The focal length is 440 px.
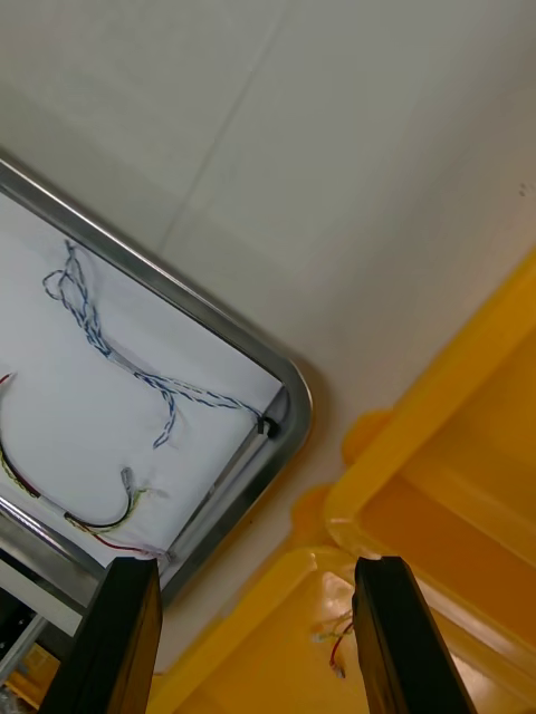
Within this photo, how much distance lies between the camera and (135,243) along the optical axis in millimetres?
255

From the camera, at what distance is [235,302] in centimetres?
25.4

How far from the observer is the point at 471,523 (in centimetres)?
26.2

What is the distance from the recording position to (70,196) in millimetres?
255

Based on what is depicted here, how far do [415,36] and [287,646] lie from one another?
0.385 metres

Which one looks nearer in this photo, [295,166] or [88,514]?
[295,166]

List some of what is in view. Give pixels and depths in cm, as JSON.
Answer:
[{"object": "metal tray", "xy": [293, 394], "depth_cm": 23.1}]

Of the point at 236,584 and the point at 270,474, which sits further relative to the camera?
the point at 236,584

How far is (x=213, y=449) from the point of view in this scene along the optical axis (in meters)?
0.285

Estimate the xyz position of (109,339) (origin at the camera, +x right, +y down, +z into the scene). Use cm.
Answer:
(-9.3, -1.1, 27.7)

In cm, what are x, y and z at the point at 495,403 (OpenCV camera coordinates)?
(12.9, 2.5, 23.8)

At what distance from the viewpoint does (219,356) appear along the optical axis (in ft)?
0.869

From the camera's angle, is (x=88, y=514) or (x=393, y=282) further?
(x=88, y=514)

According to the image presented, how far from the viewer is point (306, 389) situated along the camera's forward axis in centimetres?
22.7

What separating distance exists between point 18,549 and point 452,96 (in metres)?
0.392

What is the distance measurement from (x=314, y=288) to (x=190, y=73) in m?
0.127

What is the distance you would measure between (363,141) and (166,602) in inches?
12.14

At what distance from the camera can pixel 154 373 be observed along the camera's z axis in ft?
0.910
